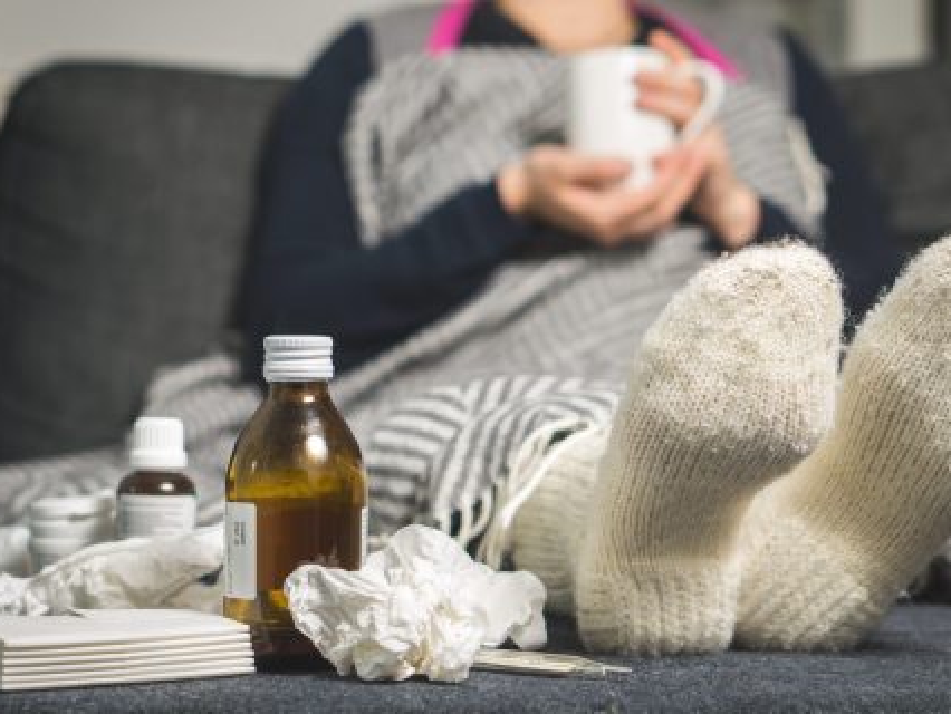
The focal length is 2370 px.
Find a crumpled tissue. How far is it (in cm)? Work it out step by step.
Pixel: (414, 610)
Opposite edges: (291, 610), (543, 608)
Apparent size = √((543 - 291)² + (610 - 608)²) = 252 px
Physical size ≈ 11.6 cm
Distance = focal length · physical size / apparent size = 2370 · 11.6 / 252 = 109.1 cm
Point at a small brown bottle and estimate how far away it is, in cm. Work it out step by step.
Pixel: (291, 496)
Opposite edges: (273, 666), (309, 335)
Apparent size = √((309 - 273)² + (666 - 335)²) = 333 px
Physical size ≈ 15.6 cm
Distance = focal length · physical size / apparent size = 2370 · 15.6 / 333 = 111.0 cm
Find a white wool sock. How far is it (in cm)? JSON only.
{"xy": [903, 447], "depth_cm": 117.0}
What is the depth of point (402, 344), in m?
1.73
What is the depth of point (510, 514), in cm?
126.0
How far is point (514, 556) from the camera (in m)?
1.30
